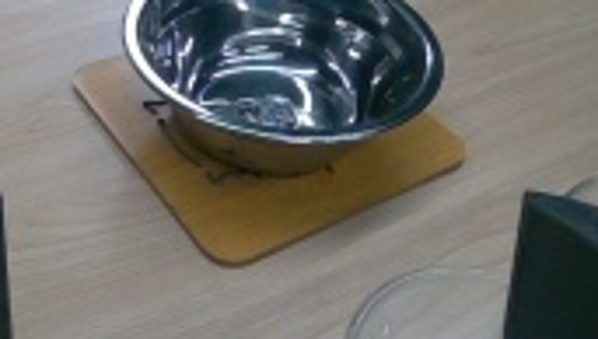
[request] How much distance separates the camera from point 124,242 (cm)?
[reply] 29.3
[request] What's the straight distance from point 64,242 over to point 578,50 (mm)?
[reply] 309
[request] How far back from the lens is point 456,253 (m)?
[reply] 0.322
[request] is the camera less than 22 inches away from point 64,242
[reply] yes
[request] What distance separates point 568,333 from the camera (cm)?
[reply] 9.7
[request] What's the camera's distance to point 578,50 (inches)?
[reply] 17.8
